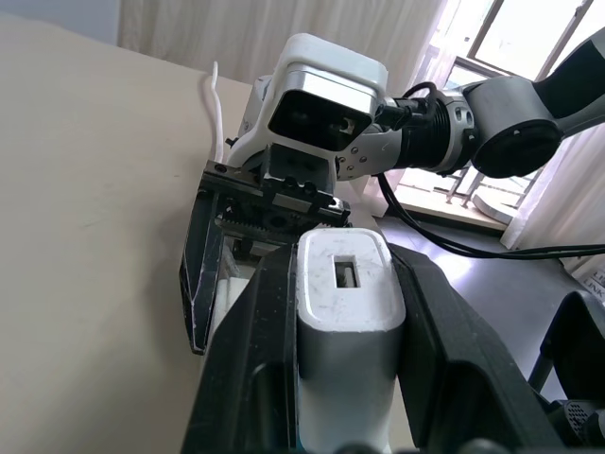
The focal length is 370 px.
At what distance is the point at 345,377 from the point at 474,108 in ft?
0.926

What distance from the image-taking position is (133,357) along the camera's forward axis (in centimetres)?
16.4

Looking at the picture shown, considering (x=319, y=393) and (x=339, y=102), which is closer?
(x=319, y=393)

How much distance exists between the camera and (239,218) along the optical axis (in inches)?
7.62

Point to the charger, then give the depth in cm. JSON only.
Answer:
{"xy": [343, 312], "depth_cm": 7.5}

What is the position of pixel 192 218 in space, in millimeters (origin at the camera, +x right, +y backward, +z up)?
(-52, -175, 5)

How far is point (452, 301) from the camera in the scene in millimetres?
70

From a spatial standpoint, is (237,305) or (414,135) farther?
(414,135)

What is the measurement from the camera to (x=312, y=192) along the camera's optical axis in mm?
185

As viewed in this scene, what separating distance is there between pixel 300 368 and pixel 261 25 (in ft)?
4.559

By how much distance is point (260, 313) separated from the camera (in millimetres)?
67

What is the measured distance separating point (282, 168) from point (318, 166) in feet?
0.070

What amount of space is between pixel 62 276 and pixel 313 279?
6.53 inches

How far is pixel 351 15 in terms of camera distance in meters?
1.248

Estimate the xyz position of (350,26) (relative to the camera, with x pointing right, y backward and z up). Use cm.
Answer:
(16.3, -127.1, 69.6)

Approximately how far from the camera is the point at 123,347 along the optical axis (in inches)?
6.58

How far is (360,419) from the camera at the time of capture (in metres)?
0.085

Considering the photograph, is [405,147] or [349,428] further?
[405,147]
